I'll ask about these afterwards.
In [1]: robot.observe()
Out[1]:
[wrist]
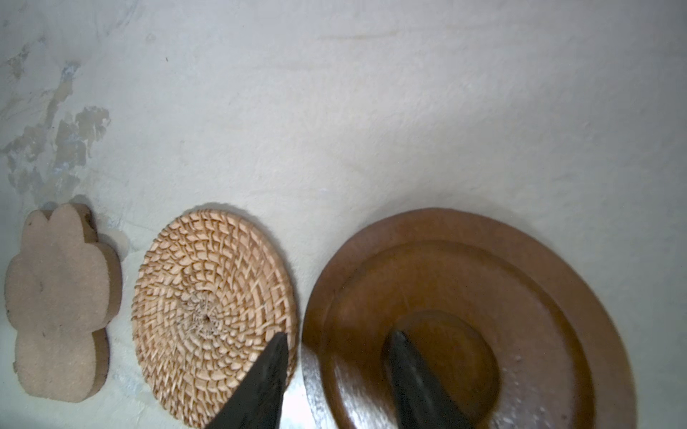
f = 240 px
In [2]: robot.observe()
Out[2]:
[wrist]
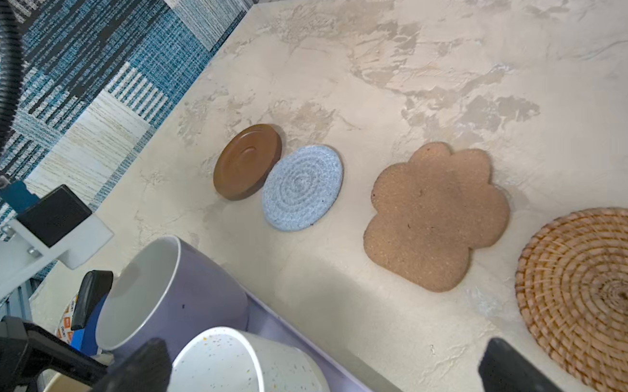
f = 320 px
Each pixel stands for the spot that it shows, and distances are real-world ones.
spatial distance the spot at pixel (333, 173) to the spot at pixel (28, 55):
59.1 cm.
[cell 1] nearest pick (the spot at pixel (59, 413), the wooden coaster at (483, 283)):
The wooden coaster at (483, 283).
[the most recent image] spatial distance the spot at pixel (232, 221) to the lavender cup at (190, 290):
15.5 cm.
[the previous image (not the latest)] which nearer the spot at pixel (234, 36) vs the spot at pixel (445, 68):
The spot at pixel (445, 68).
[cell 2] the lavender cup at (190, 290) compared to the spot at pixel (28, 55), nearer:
The lavender cup at (190, 290).
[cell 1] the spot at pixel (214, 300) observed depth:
12.6 cm.
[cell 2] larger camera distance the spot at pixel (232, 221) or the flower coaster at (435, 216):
The spot at pixel (232, 221).
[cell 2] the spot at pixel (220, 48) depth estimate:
70.2 cm.
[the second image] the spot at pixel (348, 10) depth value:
50.2 cm.
